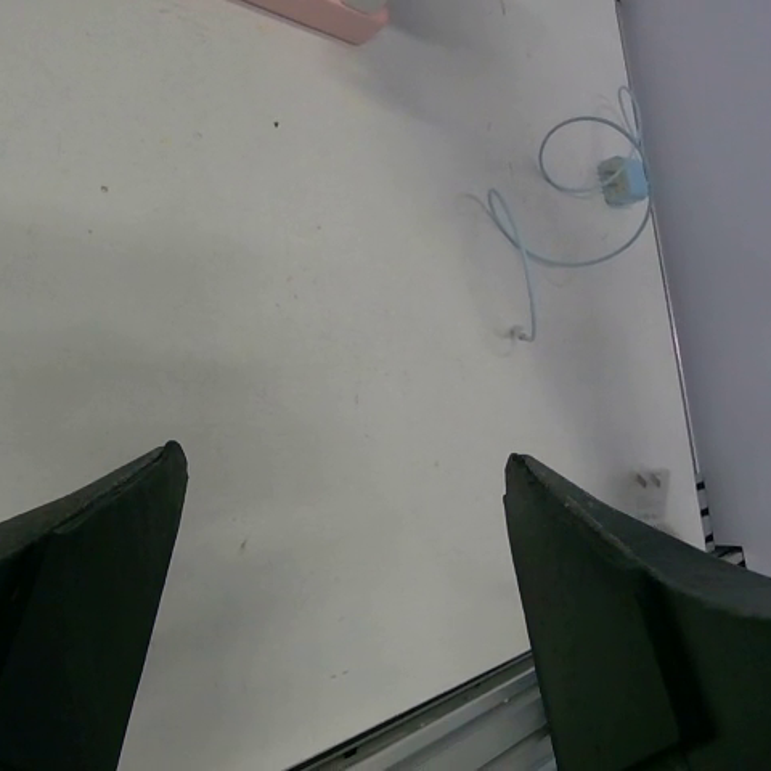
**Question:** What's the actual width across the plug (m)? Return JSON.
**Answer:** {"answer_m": 0.046}

